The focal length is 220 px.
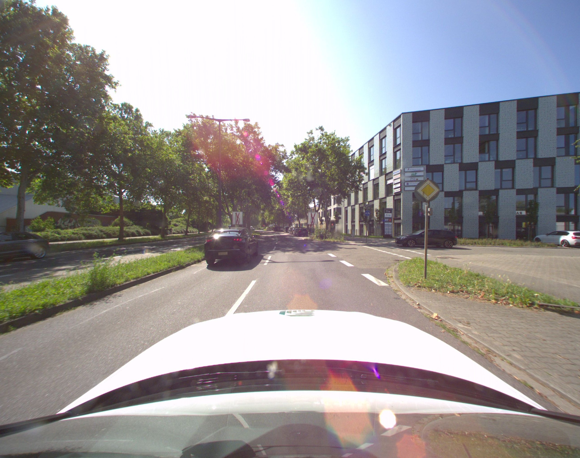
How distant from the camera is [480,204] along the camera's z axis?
3112 centimetres

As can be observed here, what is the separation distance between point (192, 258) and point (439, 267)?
10.3m

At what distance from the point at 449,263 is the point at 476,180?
2831 centimetres

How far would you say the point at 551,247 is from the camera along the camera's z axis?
17575 millimetres

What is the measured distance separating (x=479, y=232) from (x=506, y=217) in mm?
7662

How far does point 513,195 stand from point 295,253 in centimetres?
3220

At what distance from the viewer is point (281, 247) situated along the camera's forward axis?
1739 centimetres

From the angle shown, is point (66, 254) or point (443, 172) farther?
point (443, 172)

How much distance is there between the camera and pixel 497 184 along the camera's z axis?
116 ft

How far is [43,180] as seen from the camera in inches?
823

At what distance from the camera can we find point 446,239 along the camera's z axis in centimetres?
1652

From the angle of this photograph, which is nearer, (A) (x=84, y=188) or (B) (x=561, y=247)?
(B) (x=561, y=247)

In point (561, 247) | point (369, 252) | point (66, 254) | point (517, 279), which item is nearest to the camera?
point (517, 279)

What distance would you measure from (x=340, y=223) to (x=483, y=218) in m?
33.2

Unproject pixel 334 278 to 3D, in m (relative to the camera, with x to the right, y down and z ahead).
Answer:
(1.23, 1.52, 6.58)

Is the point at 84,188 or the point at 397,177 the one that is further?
the point at 397,177

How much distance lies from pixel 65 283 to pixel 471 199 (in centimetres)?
3823

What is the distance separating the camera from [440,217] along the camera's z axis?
30026 mm

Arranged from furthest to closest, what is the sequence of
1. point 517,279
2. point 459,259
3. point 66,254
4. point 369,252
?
1. point 66,254
2. point 369,252
3. point 459,259
4. point 517,279

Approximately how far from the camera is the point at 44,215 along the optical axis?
30.4 m

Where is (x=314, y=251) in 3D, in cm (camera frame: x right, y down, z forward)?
(137, 155, 1432)

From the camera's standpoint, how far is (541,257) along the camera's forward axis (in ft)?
36.7

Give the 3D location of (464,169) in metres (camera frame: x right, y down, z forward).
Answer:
(23.11, -7.86, 29.44)
